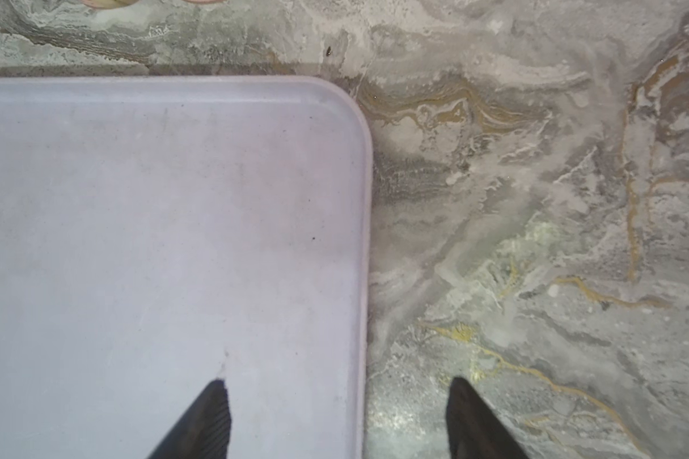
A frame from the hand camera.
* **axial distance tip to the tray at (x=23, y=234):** 12 centimetres.
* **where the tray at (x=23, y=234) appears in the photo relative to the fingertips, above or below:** Above.
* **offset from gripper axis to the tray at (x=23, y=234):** Left: 17 centimetres, down: 3 centimetres.
